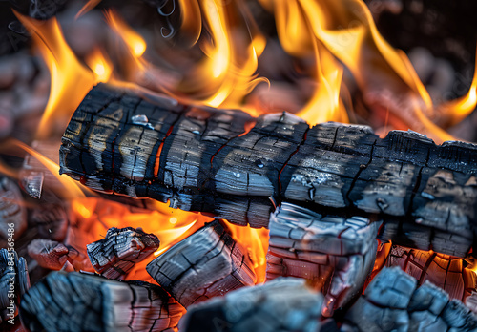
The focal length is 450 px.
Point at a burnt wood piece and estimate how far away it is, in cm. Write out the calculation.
Location: (322, 252)
Edge pixels: (269, 226), (370, 272)
Size in the image = sqrt((370 - 269)^2 + (272 - 226)^2) = 111 px
True size: about 7.5 cm
Depth = focal length * true size / size in the image = 450 * 7.5 / 111 = 30.4 cm
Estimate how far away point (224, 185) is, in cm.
33.6
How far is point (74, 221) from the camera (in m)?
0.417
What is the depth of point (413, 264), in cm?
34.1
